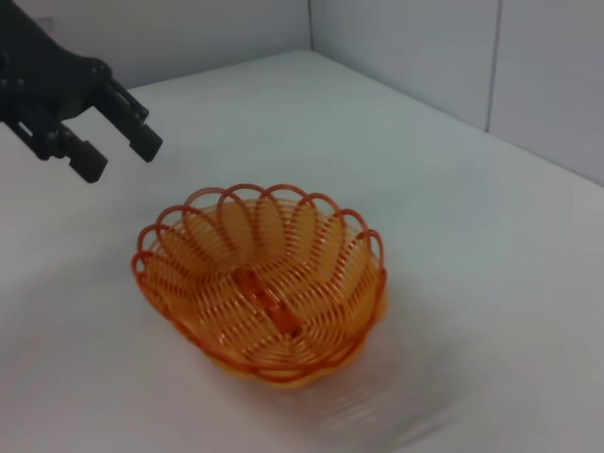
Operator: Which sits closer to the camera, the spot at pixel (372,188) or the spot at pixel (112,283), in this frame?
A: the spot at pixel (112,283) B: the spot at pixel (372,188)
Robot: A
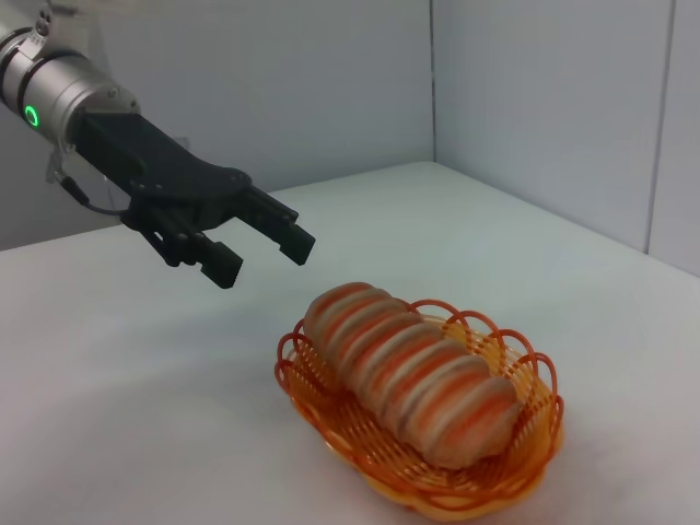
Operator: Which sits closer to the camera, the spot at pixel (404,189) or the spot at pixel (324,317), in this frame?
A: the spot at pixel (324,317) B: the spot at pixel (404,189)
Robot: A
